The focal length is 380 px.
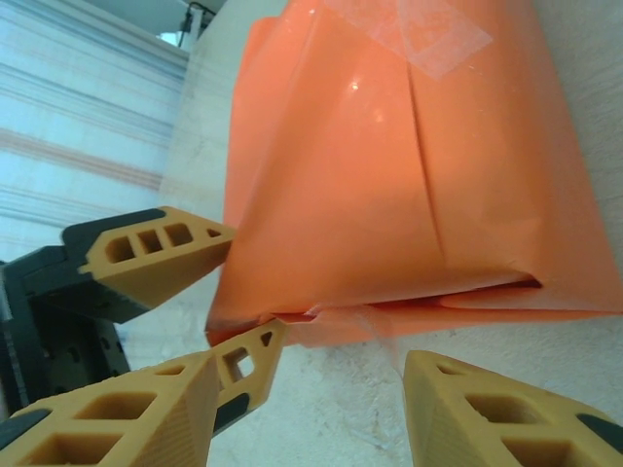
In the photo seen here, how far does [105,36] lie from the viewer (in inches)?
26.76

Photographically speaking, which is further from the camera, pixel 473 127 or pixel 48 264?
pixel 48 264

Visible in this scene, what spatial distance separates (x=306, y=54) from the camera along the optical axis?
138 mm

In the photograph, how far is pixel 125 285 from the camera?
0.154 m

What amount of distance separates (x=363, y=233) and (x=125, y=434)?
2.80 inches

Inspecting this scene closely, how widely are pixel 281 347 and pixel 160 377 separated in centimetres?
8.0

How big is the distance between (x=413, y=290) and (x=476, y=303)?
18mm

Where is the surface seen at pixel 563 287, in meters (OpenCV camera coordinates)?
(0.057, 0.013, 0.086)

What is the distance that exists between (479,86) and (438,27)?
0.075 feet

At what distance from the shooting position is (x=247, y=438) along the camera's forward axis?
0.273m

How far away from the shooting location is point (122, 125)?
2.305 feet

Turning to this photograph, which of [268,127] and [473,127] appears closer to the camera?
[473,127]

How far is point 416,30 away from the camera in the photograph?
106 millimetres

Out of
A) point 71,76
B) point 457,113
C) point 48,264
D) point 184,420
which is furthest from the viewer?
point 71,76

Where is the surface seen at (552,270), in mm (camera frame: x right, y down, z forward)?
(52, 9, 82)

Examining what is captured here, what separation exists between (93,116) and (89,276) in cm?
65.4

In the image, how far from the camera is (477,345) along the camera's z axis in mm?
150

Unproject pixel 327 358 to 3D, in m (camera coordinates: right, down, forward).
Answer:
(0.011, 0.074, 0.221)

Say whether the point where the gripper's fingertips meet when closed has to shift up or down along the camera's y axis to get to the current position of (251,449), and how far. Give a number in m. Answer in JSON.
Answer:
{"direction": "down", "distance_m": 0.118}

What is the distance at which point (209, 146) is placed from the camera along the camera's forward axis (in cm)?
50.3

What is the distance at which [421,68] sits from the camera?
0.101m

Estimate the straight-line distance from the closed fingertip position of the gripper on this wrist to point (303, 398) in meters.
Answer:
0.154

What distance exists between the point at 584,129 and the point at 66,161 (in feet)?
2.405

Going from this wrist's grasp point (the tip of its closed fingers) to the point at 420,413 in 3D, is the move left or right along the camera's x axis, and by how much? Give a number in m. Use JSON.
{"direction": "right", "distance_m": 0.023}

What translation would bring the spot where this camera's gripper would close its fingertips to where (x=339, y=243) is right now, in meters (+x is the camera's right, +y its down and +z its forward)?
(0.008, -0.030, 0.019)

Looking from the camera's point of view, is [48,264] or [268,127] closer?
[48,264]

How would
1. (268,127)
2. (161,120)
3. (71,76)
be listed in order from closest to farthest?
(268,127), (71,76), (161,120)
